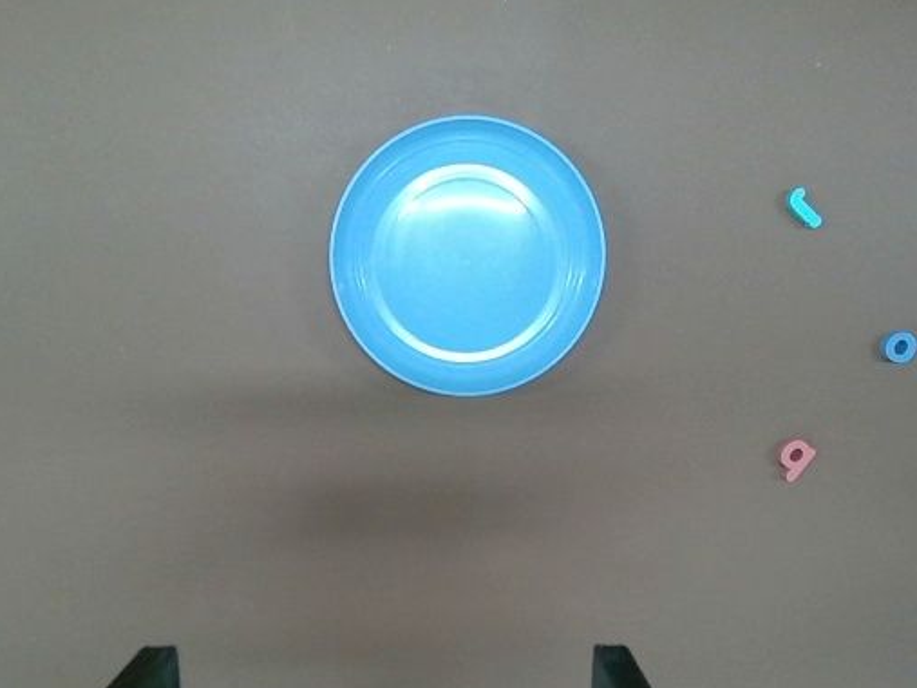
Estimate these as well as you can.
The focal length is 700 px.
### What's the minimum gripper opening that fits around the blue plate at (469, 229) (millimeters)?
roughly 199 mm

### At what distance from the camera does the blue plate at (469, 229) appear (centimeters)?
Maybe 51.7 cm.

